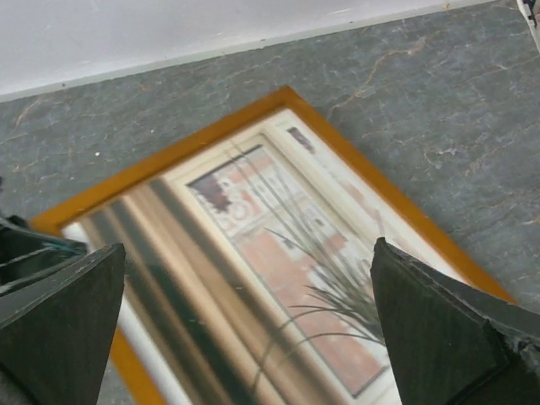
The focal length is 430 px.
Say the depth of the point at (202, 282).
The z-distance from the camera to the point at (202, 282) is 0.498 m.
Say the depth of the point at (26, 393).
The z-distance from the camera to the point at (26, 393) is 0.081 m.
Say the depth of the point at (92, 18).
The z-distance from the camera to the point at (92, 18) is 0.656 m.
